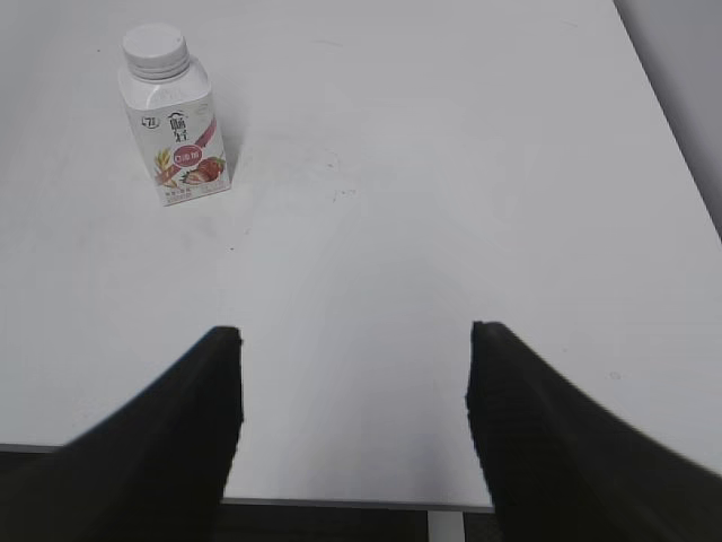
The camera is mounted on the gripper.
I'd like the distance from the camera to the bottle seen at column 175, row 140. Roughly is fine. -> Depth: 38 cm.
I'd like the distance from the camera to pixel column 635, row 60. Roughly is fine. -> Depth: 59 cm.
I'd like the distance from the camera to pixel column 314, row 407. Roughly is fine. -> Depth: 35 cm.
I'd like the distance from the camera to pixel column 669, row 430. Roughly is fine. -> Depth: 36 cm.
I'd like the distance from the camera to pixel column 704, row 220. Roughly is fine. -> Depth: 46 cm.
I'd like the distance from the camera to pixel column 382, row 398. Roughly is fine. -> Depth: 35 cm.
